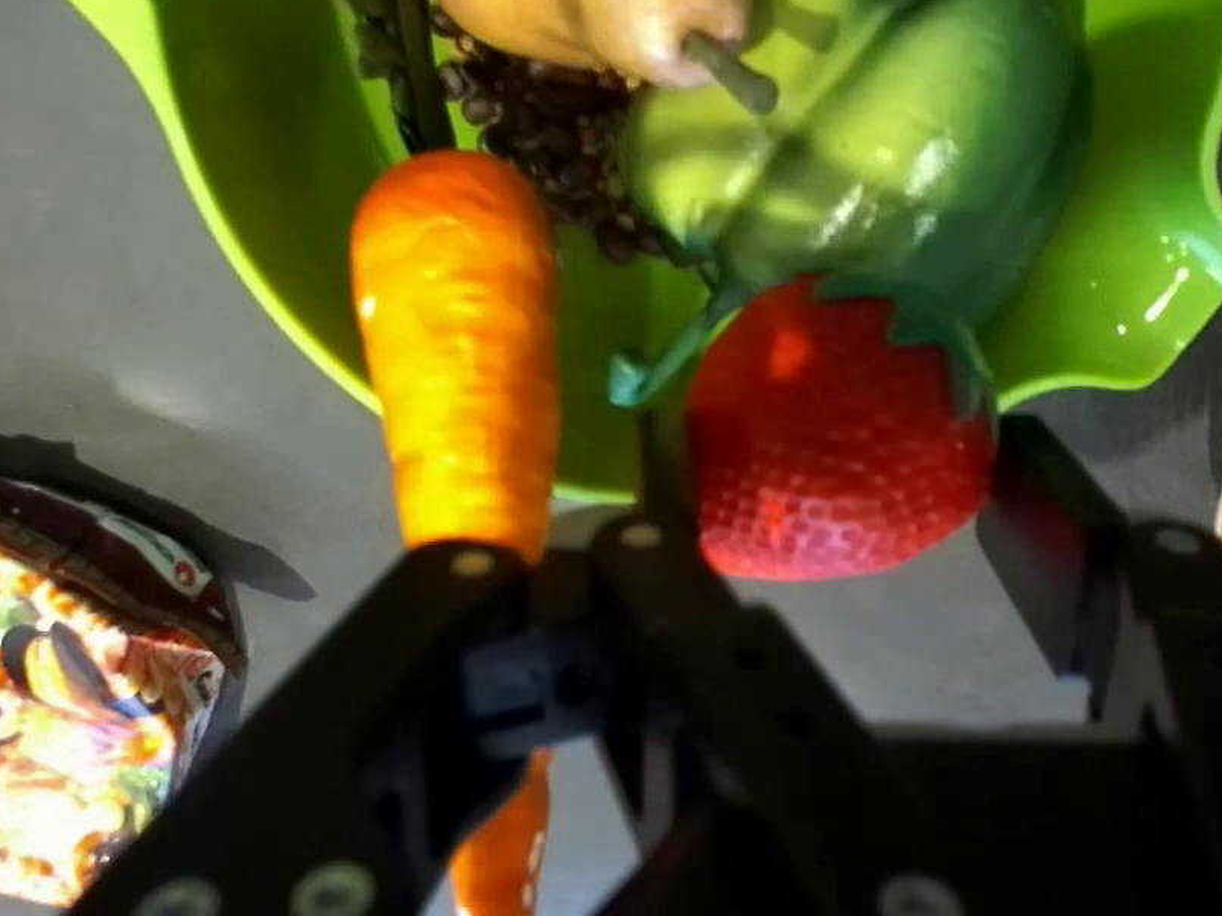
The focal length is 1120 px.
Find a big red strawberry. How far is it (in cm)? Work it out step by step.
Location: (833, 492)
Endpoints: (822, 298), (857, 576)
Span in pixels = √((857 − 822)² + (576 − 298)²) = 280 px
True span ≈ 4.0 cm
Depth = focal length × true span ÷ span in pixels = 1120 × 4.0 ÷ 280 = 16.0 cm
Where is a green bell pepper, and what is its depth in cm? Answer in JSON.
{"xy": [932, 108], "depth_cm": 18.5}
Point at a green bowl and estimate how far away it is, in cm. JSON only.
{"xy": [232, 19], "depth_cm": 21.4}
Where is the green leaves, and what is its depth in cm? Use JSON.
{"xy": [956, 346], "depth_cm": 15.8}
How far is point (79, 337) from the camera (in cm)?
31.7
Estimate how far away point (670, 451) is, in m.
0.15
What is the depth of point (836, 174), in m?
0.19
